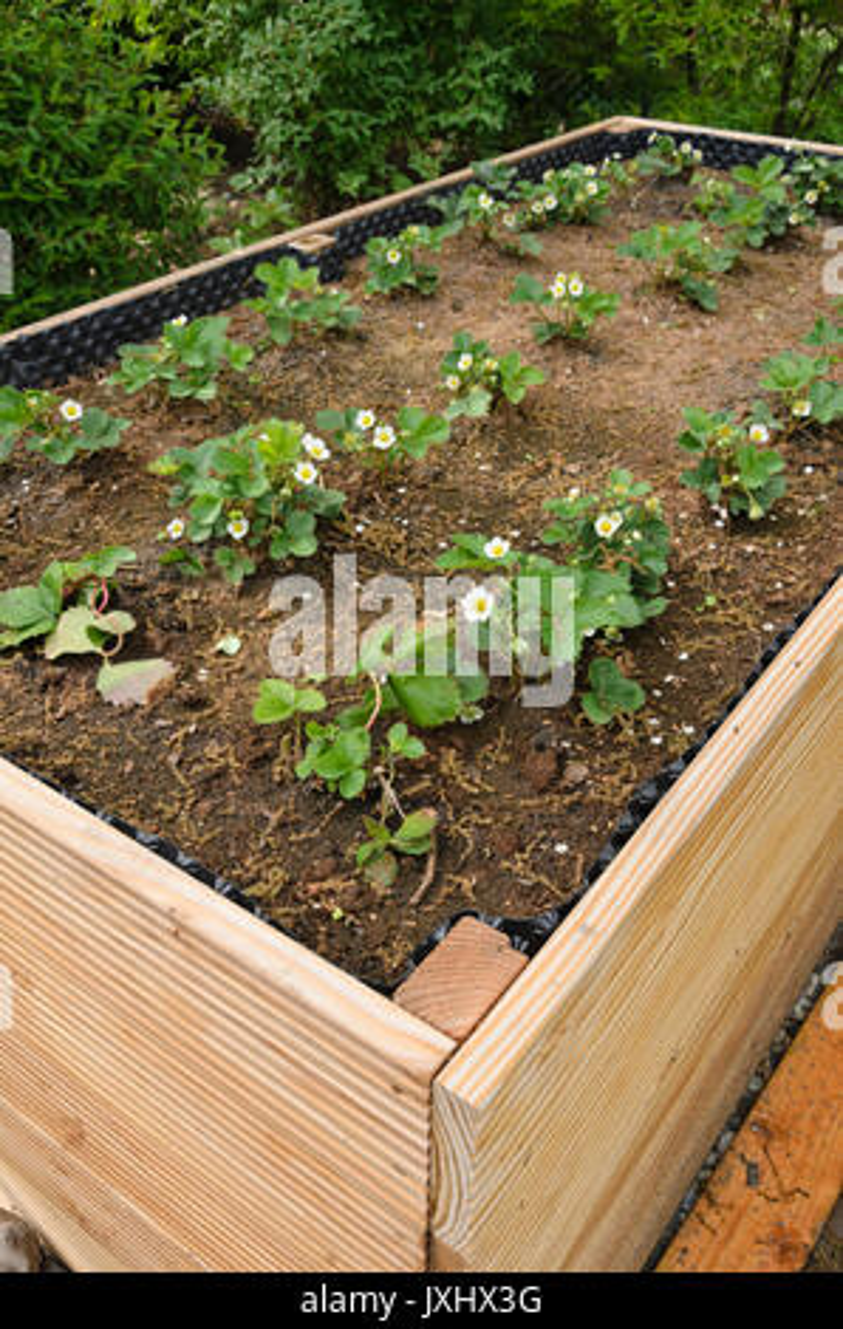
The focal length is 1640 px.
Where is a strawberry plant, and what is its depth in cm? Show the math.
Position in the image: (538, 578)
Endpoints: (437, 564), (660, 612)
Apparent size = sqrt((660 - 437)**2 + (612 - 564)**2) = 228 px
True size ~ 21.0 cm
Depth = focal length * true size / apparent size = 1640 * 21.0 / 228 = 151.1 cm
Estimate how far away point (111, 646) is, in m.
1.571
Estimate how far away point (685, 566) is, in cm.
171.2
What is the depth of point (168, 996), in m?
1.202
